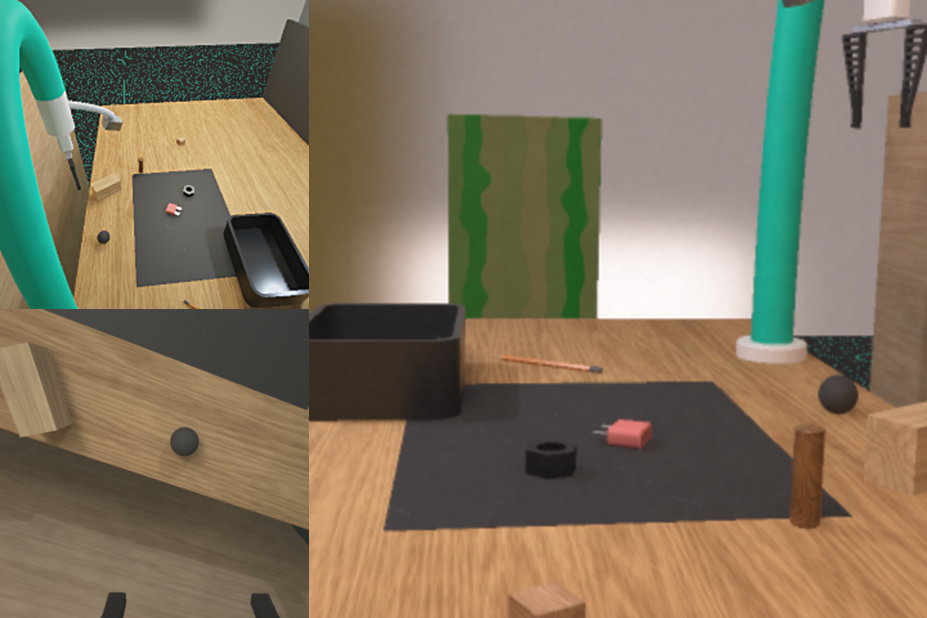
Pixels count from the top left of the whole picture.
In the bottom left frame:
How far forward must the end effector still travel before its fingertips draw level with the ball at (x=184, y=441)?
a. 5.3 centimetres
b. 24.8 centimetres
c. 8.9 centimetres
d. 14.8 centimetres
Answer: b.
How far is the fingertip position from the block at (x=31, y=388)?
a. 30.4 centimetres
b. 16.0 centimetres
Answer: a.
Before grasping, in my camera's picture, do I need to go up or down to point straight at the ball at (x=184, y=441)?
a. up
b. down
Answer: a.
